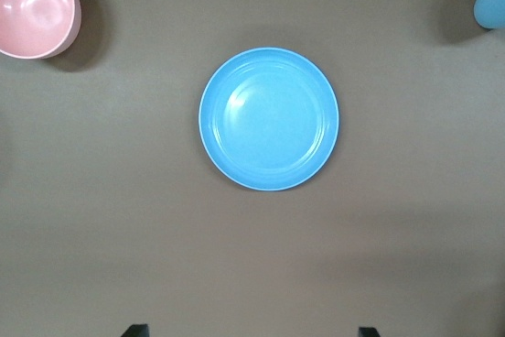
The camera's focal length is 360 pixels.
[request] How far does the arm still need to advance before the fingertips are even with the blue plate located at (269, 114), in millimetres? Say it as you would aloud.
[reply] three hundred sixty-eight millimetres
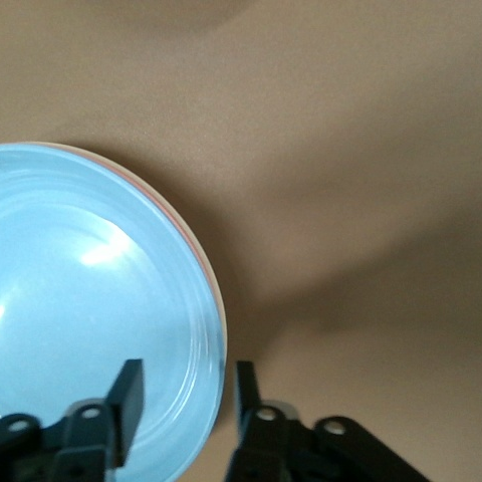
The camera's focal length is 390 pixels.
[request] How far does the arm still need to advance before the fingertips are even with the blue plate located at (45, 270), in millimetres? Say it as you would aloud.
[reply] fifty-nine millimetres
